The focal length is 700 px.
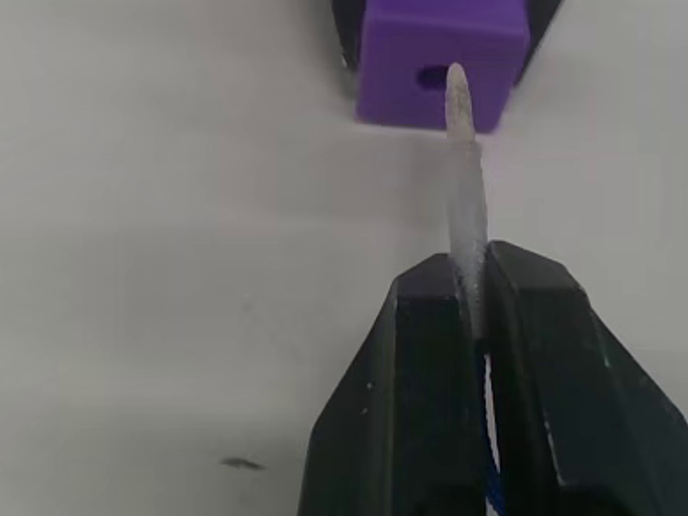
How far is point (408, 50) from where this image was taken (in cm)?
11.9

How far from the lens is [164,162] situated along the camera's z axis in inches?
5.22

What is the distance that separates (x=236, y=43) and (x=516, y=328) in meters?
0.097

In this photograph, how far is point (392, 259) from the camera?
0.407 ft

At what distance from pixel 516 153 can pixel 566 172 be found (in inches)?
0.41

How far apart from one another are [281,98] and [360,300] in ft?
0.150

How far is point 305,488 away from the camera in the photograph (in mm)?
65

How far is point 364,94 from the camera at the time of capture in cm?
13.0

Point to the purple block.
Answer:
(442, 23)

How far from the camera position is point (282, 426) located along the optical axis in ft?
0.362

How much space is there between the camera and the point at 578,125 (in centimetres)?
13.7

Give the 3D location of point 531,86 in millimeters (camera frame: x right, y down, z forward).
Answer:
(39, -36, 141)

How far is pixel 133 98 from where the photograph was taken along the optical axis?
0.138m

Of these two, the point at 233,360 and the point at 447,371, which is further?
the point at 233,360

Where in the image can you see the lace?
(460, 165)

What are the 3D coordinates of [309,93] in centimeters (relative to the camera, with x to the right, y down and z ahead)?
(-0.7, -3.3, 13.9)

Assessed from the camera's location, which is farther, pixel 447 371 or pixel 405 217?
pixel 405 217

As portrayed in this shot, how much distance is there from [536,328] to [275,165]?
74 millimetres

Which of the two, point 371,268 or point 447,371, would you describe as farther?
point 371,268
